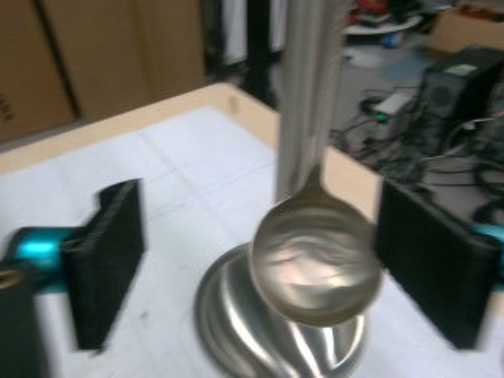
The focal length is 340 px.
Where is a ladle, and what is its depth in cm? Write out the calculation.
Position in the image: (315, 263)
Endpoints: (270, 211), (365, 307)
Span in pixels = √((365 − 270)² + (307 − 211)²) = 135 px
Actual span ≈ 6.9 cm
Distance from the camera = focal length × actual span / span in pixels = 340 × 6.9 / 135 = 17.4 cm
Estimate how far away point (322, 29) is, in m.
0.145
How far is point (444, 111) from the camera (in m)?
1.391
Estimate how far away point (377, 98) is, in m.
2.000
